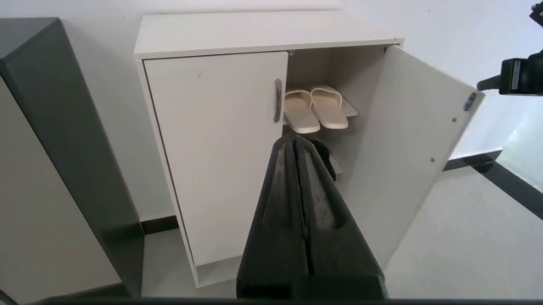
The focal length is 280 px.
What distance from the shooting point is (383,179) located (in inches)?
28.60

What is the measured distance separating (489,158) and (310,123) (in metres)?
1.09

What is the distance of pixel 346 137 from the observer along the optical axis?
82.5cm

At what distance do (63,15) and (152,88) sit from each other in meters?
0.29

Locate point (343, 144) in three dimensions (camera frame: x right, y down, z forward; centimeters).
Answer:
(22.2, -3.7, 84.6)

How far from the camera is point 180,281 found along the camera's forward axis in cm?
79.3

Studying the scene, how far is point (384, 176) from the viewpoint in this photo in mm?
718

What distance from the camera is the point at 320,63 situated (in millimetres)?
783

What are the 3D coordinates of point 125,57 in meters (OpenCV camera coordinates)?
(-0.309, -0.212, 0.588)

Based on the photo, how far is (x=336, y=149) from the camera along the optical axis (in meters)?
0.88

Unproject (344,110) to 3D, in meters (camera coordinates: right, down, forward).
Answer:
(0.199, -0.124, 0.750)

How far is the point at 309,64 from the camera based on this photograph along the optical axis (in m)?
0.78

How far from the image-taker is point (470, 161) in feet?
4.11

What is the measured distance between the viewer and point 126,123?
2.175 feet
